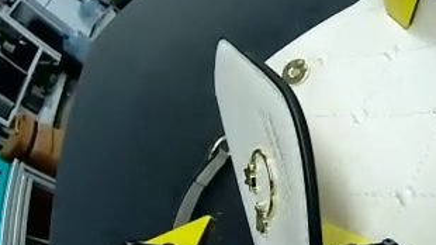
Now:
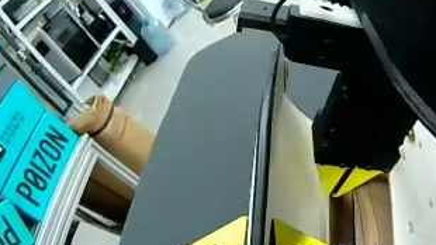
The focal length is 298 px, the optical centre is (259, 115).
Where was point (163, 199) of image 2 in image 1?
[76, 200]
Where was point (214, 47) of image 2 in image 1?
[112, 23]
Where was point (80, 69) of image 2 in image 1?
[12, 101]
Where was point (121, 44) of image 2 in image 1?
[47, 65]
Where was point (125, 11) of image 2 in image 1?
[45, 31]
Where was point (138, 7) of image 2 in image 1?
[56, 23]
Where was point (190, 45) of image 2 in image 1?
hidden
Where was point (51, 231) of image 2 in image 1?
out of view
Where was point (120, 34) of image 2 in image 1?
[44, 55]
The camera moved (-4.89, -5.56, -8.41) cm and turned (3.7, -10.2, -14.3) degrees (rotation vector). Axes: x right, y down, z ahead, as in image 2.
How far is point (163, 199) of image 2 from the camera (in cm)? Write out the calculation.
In image 1: (76, 200)
Lens distortion: too large to triangulate
Depth ≈ 44.0 cm
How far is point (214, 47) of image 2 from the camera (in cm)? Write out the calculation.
In image 1: (112, 23)
Lens distortion: too large to triangulate
Depth ≈ 72.3 cm
